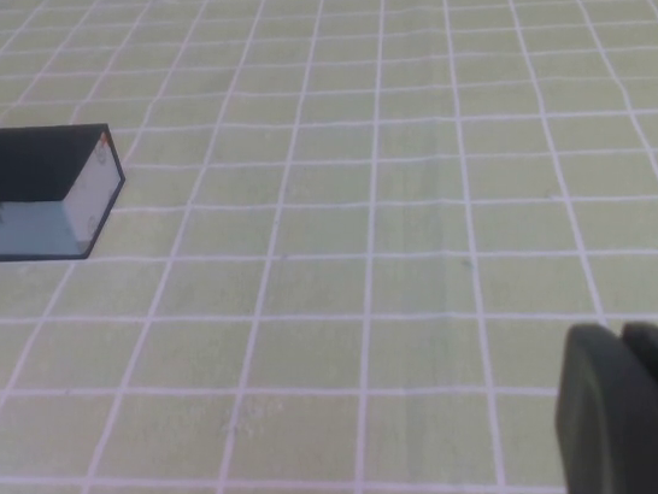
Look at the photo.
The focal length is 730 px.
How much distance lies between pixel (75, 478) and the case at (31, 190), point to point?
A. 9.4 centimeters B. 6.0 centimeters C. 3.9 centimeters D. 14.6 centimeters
D
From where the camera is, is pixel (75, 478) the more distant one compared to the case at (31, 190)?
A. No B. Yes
A
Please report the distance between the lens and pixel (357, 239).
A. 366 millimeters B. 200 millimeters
A
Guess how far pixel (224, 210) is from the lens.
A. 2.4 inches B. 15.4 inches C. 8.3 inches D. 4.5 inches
B
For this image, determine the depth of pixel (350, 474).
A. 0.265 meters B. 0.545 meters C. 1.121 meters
A
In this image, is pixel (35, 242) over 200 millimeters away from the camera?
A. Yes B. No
A
